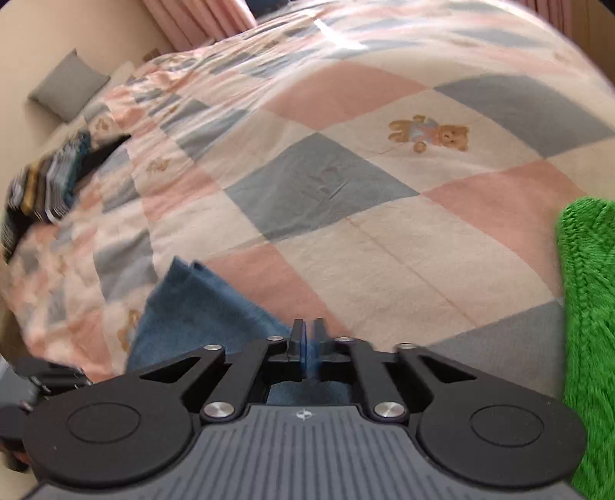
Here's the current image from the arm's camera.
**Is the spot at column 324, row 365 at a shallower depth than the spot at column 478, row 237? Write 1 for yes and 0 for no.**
1

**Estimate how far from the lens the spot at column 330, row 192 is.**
approx. 26.3 cm

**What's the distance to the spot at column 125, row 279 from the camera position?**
approx. 33.6 cm

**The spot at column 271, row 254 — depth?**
approx. 25.3 cm

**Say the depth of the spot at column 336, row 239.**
approx. 23.5 cm

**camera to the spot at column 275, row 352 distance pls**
approx. 9.7 cm

